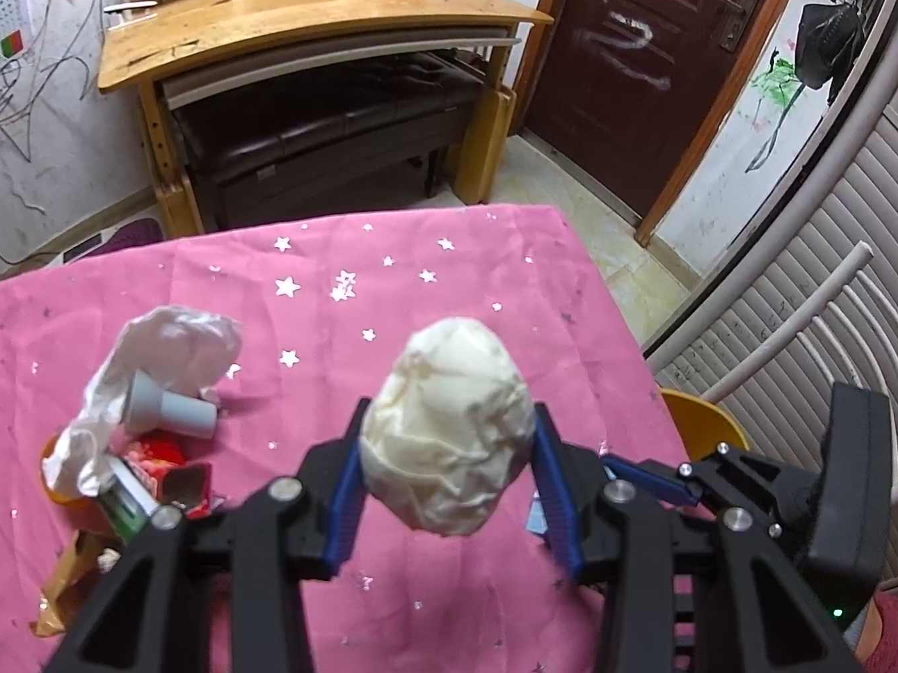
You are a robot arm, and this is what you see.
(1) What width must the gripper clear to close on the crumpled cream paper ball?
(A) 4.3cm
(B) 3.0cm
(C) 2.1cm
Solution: A
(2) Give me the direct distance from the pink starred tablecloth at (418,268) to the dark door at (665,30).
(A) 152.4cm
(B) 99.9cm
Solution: A
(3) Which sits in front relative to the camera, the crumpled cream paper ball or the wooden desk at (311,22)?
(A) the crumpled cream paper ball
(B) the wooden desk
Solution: A
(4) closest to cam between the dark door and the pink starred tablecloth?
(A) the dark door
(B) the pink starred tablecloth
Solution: B
